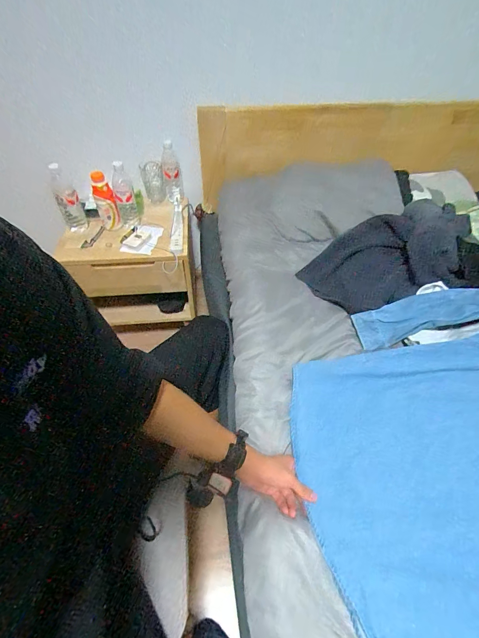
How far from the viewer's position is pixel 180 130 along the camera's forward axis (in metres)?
1.12

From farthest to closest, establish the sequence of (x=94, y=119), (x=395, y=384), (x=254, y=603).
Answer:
(x=94, y=119) > (x=395, y=384) > (x=254, y=603)

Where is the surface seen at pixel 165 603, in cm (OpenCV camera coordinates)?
(-12.6, 48.2, 52.3)

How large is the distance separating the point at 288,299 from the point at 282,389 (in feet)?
0.98

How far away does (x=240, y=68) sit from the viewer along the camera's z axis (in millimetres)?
880

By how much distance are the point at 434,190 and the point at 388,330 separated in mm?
785

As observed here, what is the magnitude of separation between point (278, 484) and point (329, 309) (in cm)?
47.1

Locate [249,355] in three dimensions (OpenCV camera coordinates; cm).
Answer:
(2.5, 9.0, 76.3)

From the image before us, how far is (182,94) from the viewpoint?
1033 mm

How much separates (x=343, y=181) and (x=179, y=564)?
123.8cm

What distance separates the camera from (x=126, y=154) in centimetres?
119.0

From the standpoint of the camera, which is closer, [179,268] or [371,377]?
[371,377]

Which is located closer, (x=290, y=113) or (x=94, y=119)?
(x=94, y=119)

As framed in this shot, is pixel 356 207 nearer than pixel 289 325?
No

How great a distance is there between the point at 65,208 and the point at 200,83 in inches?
23.72

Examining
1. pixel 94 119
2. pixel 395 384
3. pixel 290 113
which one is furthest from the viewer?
pixel 290 113

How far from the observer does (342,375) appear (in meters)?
0.73

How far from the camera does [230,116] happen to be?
1.11 m

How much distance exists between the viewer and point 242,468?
0.56 metres

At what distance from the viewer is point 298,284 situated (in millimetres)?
928

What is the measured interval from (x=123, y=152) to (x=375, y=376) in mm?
1181

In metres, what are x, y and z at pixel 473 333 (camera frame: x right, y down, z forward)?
(0.515, 0.031, 0.681)

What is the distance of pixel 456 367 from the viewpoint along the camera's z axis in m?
0.67
